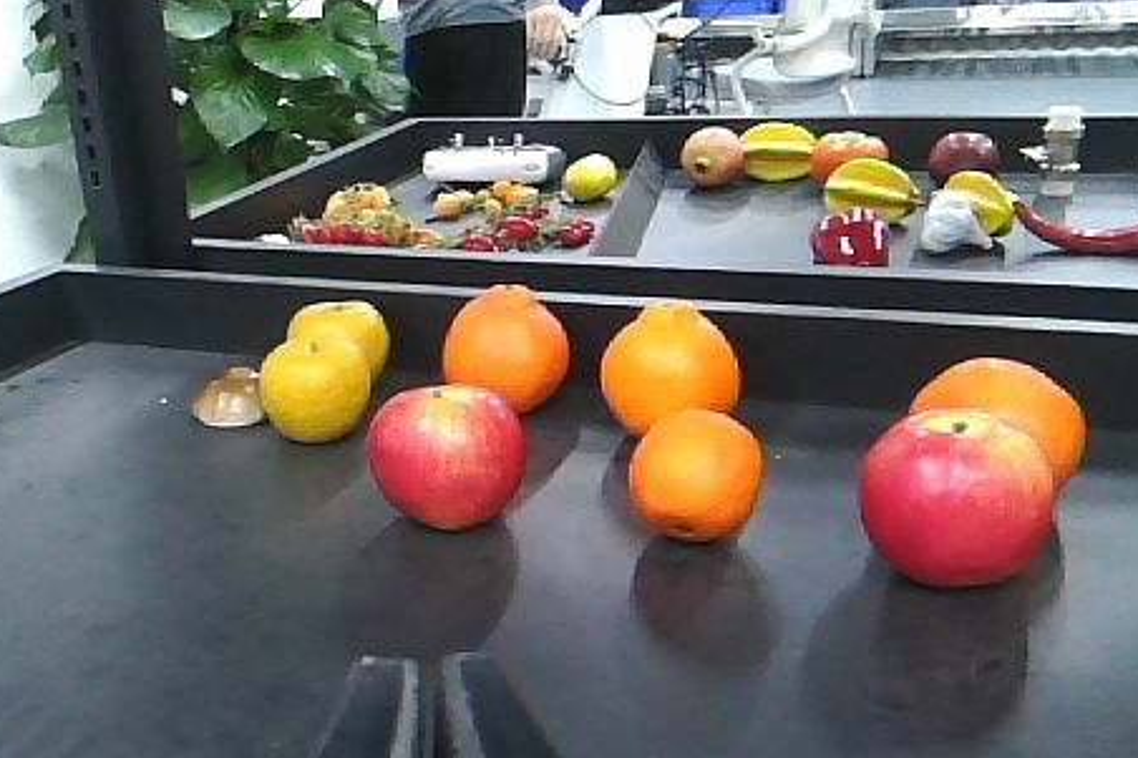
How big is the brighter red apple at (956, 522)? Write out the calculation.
Real size ~ 9.3 cm
Edge pixels: (956, 411), (956, 585)
Apparent size = 585 - 411 = 174 px
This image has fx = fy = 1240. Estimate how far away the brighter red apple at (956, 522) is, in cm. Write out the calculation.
Distance from the camera = focal length * real size / apparent size = 1240 * 9.3 / 174 = 66.3 cm
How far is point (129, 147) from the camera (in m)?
1.164
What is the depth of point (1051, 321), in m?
0.858
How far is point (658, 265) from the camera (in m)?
1.055
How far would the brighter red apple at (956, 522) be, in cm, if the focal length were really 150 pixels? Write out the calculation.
Distance from the camera = focal length * real size / apparent size = 150 * 9.3 / 174 = 8.0 cm
